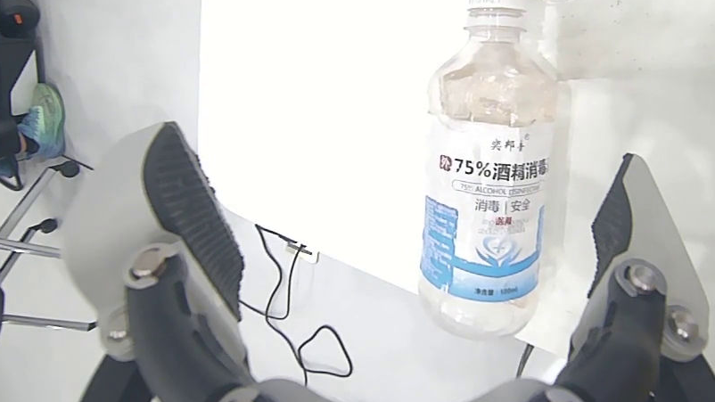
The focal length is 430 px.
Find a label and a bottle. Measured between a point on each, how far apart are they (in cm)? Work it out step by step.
Label: at (488, 173), depth ≈ 20.2 cm
Bottle: at (491, 98), depth ≈ 19.7 cm
Offset in the image plane ≈ 3.5 cm
Depth offset = 20.2 - 19.7 = 0.5 cm
Straight-line distance = sqrt(offset in the image plane^2 + depth offset^2) = sqrt(3.5^2 + 0.5^2) = 3.5 cm
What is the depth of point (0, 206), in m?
1.85
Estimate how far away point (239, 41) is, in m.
0.33
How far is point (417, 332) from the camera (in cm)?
106.7
